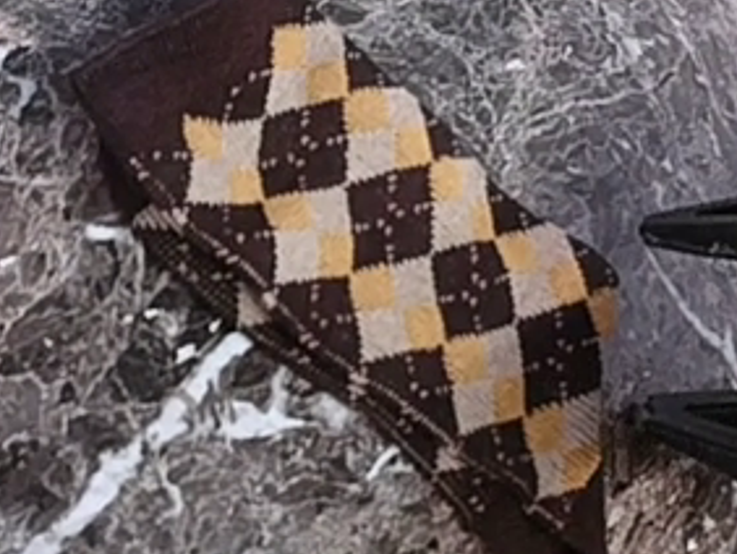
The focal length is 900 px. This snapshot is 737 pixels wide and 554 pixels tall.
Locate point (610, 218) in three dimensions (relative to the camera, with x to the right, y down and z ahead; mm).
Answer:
(79, -18, 287)

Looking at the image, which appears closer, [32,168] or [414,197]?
[32,168]

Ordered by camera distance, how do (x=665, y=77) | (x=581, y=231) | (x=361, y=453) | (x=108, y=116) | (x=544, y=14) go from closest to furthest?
(x=108, y=116) < (x=361, y=453) < (x=581, y=231) < (x=544, y=14) < (x=665, y=77)

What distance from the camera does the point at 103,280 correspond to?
0.197 meters

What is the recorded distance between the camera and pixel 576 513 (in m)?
0.222

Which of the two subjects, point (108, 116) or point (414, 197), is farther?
point (414, 197)

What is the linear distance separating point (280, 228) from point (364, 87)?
0.049 metres

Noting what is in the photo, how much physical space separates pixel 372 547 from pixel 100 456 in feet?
0.219

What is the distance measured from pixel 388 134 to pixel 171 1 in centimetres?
7.0

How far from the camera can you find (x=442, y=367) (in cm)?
21.9

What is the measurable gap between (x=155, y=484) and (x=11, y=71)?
10.4cm

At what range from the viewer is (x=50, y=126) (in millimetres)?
203

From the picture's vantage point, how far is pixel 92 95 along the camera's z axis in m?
0.186

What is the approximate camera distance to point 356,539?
20.4cm

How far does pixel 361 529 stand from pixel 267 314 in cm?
5.5

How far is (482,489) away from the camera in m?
0.218

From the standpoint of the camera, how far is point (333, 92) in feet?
0.750

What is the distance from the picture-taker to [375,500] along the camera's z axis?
21.1cm

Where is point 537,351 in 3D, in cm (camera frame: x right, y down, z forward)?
(4.4, 2.0, 23.2)

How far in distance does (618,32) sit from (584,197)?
0.284 feet

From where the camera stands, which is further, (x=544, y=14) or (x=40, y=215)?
(x=544, y=14)

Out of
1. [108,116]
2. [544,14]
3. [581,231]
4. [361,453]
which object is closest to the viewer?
[108,116]

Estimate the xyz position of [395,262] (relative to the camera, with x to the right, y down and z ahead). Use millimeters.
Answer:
(7, -4, 224)
